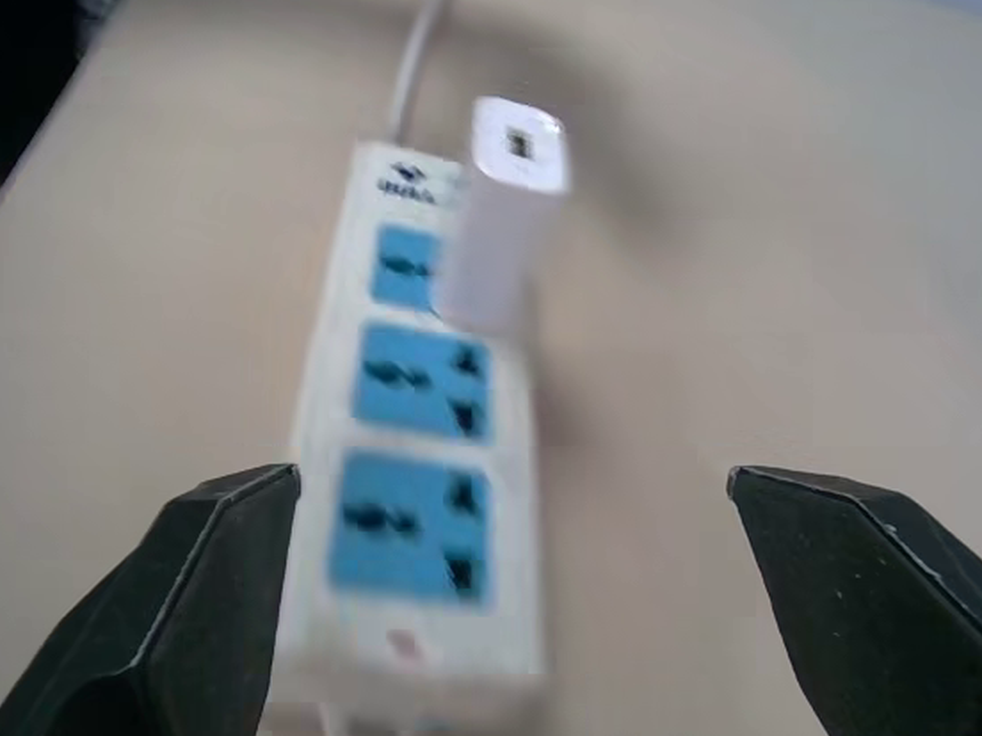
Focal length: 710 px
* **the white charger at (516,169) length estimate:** 5.9 cm
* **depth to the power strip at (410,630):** 13.8 cm
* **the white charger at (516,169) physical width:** 2.3 cm
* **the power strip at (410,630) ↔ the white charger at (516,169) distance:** 10.7 cm
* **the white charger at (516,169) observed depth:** 16.7 cm
